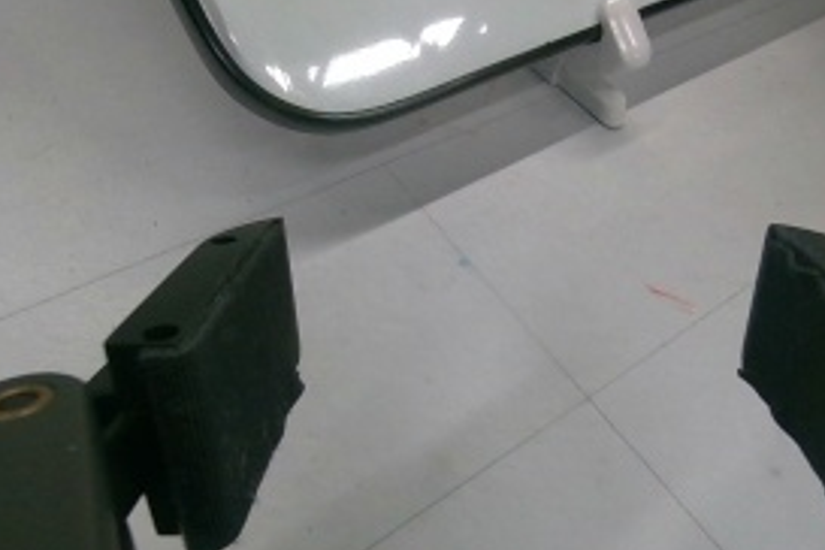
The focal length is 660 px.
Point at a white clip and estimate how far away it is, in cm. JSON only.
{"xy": [584, 74], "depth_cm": 21.2}
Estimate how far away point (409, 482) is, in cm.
14.3
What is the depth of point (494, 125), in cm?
21.2
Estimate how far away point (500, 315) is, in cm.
17.1
